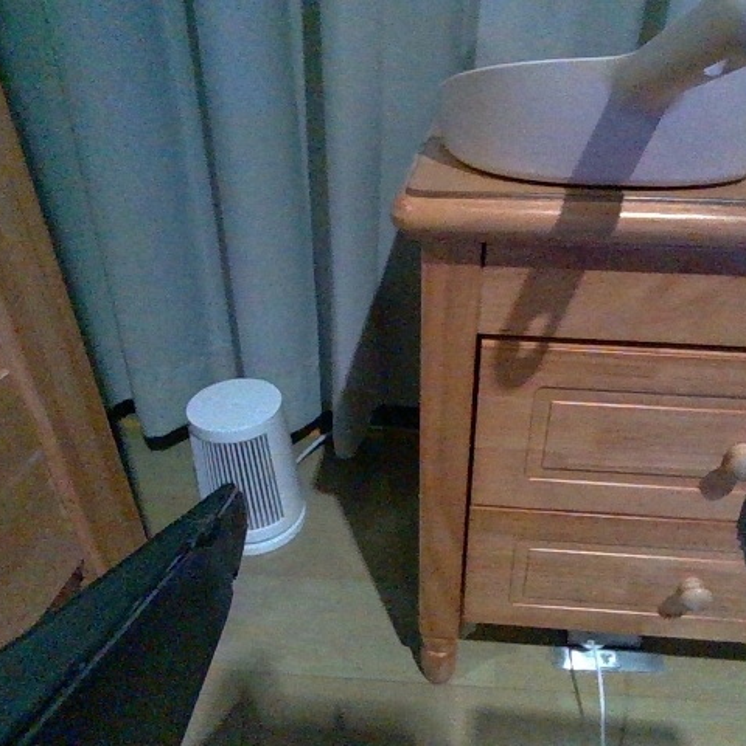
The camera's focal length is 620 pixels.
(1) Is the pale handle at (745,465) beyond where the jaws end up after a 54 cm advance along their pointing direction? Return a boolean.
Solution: false
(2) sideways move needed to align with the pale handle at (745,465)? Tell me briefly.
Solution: About 20.3 cm right, I think.
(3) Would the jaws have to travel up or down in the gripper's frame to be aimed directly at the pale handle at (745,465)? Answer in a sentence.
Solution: Go down.
